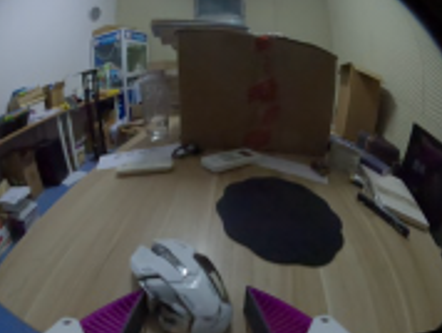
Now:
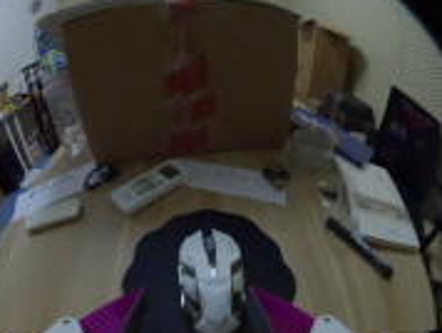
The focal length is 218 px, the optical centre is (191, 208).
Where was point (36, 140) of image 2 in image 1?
[83, 145]
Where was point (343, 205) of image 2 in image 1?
[368, 191]
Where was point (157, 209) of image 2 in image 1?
[237, 173]
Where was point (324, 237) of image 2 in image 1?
[356, 204]
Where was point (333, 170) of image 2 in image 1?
[361, 172]
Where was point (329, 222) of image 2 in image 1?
[359, 195]
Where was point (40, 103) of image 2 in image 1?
[95, 111]
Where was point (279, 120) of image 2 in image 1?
[321, 133]
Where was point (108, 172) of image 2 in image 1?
[193, 149]
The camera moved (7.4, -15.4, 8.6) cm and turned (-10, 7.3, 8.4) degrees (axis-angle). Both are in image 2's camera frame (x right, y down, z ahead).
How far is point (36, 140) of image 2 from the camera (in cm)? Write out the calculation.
Match in image 1: (83, 145)
Lens distortion: too large to triangulate
Estimated depth ≈ 202.9 cm
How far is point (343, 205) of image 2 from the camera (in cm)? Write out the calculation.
Match in image 1: (368, 191)
Lens distortion: too large to triangulate
Estimated depth ≈ 31.1 cm
